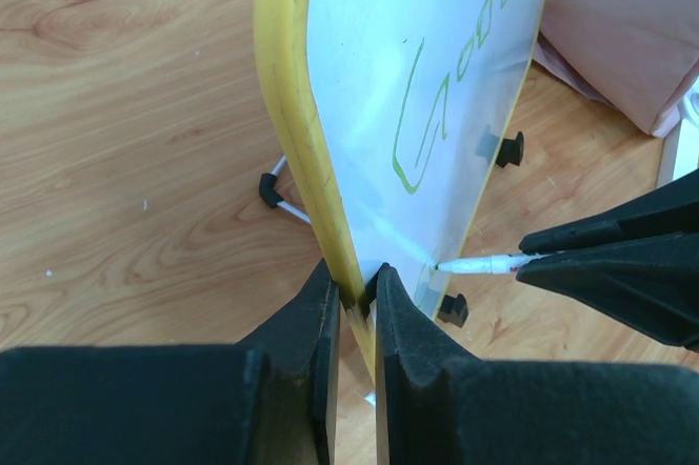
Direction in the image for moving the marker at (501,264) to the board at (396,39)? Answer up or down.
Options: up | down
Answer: up
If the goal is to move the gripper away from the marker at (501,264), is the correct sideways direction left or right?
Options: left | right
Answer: left
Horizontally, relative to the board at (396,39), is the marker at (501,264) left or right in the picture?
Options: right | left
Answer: right
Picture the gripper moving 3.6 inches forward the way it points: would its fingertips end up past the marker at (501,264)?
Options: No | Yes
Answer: Yes
